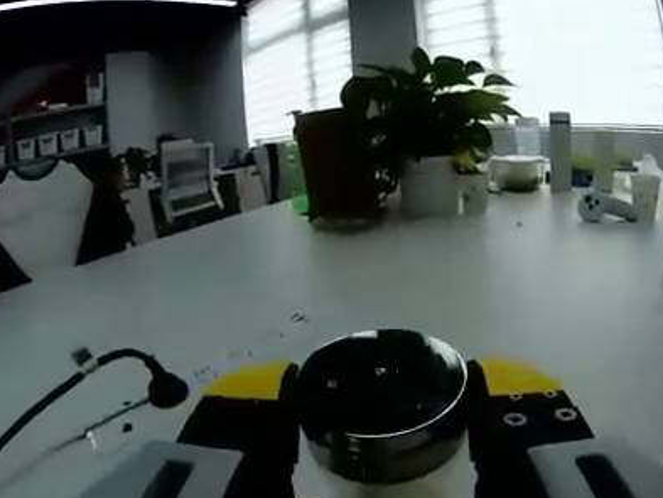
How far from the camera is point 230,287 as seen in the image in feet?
1.658

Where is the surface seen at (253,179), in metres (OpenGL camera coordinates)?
(-0.678, 0.579, -2.960)

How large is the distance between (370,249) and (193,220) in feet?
7.857

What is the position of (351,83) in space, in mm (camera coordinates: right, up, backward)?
(38, 370, -733)

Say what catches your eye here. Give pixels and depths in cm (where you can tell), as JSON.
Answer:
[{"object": "black cable", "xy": [54, 397]}, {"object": "seasoning bottle", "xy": [378, 434], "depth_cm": 8.1}, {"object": "potted plant", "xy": [417, 119], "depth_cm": 68.7}, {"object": "white table", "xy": [510, 249], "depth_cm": 50.5}]

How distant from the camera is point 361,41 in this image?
2.552 m

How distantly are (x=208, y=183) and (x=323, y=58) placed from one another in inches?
61.29

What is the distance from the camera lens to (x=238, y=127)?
13.353 feet

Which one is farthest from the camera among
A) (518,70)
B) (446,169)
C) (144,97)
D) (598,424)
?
(144,97)

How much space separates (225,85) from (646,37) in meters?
4.447

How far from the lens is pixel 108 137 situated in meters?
3.941

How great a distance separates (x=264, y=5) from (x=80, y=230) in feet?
12.368

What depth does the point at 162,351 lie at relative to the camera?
34.6 centimetres

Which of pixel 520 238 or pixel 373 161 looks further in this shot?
pixel 373 161

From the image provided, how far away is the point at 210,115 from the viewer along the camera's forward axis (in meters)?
4.461

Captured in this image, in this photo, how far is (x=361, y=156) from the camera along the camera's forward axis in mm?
773

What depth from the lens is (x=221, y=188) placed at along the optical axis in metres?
2.868

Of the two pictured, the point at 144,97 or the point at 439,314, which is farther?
the point at 144,97
